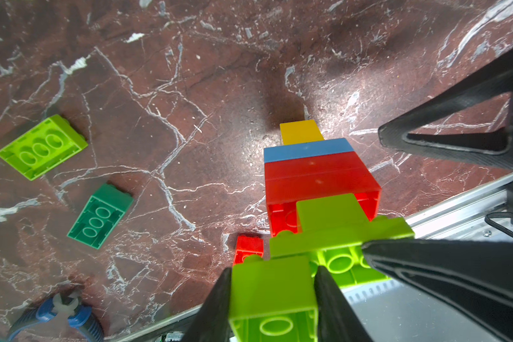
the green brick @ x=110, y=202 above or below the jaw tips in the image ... above
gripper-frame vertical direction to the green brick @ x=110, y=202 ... down
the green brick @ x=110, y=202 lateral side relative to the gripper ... left
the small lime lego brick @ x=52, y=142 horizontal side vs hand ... left
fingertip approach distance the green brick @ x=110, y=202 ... 10.2 centimetres
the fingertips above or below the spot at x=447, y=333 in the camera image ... above
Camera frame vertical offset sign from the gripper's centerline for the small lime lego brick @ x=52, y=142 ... up
